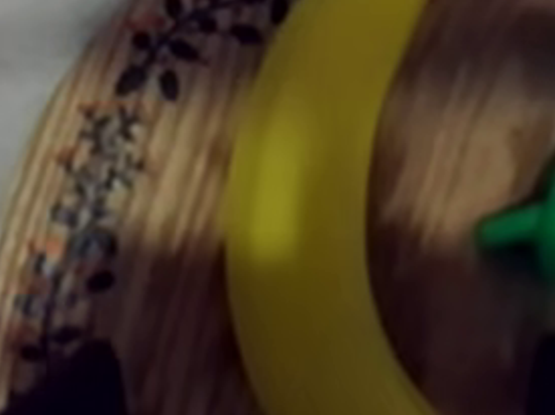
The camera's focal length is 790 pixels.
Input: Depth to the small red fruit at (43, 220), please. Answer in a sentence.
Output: I can't find the small red fruit in this picture.
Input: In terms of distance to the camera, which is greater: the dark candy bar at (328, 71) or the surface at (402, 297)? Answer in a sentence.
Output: This image doesn't seem to have a dark candy bar in it.
Input: Locate a round wooden board and estimate the distance from the camera (inches).
Output: (166, 67), 7.4 inches
